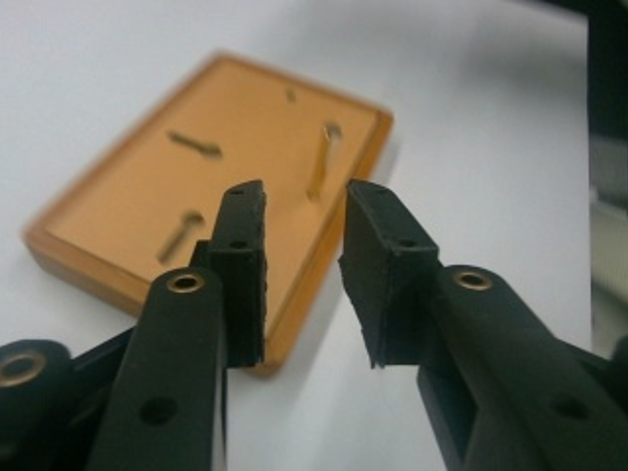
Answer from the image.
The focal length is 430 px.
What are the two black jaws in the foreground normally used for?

Gripping and holding objects.

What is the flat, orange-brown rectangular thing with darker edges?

It looks like a wooden board with small metal pieces on it.

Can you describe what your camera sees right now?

A wooden board with a few metal pieces that look like nails or pegs is on a white surface. My two dark gripper fingers are open in the foreground. The view is somewhat blurry, and there is a dark area at the upper right.

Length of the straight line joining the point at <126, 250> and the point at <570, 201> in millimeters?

275 millimeters

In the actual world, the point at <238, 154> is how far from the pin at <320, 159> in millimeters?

46 millimeters

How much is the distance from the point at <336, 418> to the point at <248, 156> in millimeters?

141 millimeters

